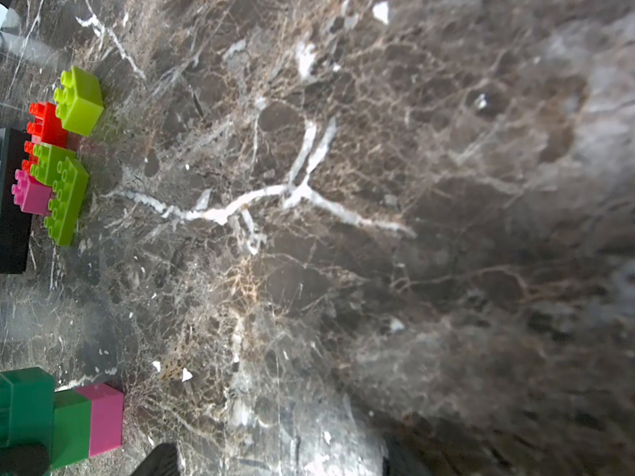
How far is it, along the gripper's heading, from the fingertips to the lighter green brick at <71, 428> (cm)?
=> Approx. 6.5 centimeters.
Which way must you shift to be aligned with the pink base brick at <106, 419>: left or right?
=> For the pink base brick at <106, 419>, it's left.
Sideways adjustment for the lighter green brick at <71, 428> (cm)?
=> Just about 12.0 centimeters left.
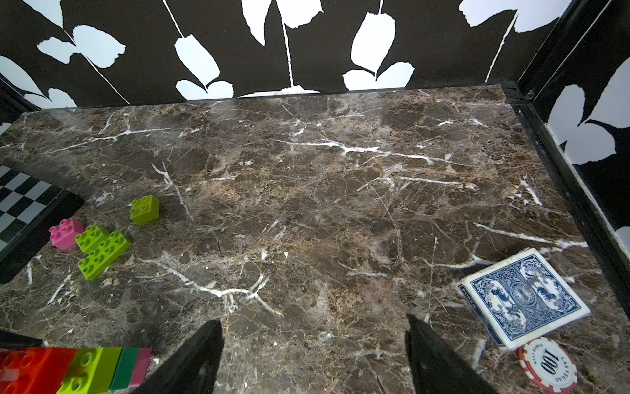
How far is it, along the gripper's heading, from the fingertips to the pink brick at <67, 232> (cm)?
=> Approx. 21.3 centimeters.
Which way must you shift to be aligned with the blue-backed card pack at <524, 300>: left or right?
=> For the blue-backed card pack at <524, 300>, it's right.
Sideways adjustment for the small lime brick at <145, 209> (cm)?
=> Just about 25.7 centimeters left.
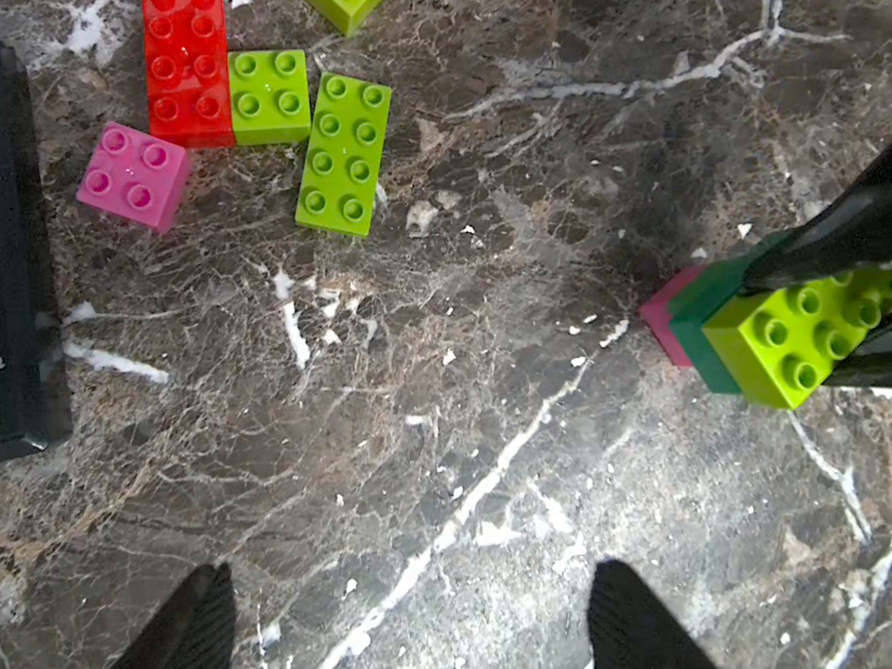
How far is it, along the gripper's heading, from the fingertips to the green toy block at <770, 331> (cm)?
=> Approx. 10.2 centimeters.
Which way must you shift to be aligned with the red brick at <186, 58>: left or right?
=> For the red brick at <186, 58>, it's left.
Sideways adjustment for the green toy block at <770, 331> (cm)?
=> Just about 12.2 centimeters right.
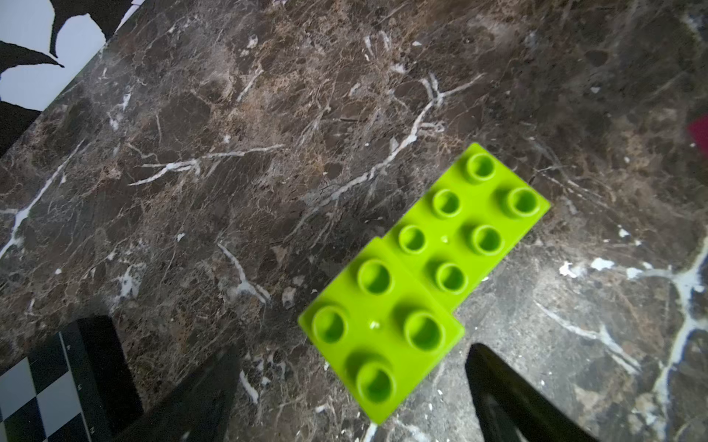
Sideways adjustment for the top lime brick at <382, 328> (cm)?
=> Just about 0.8 centimeters right.
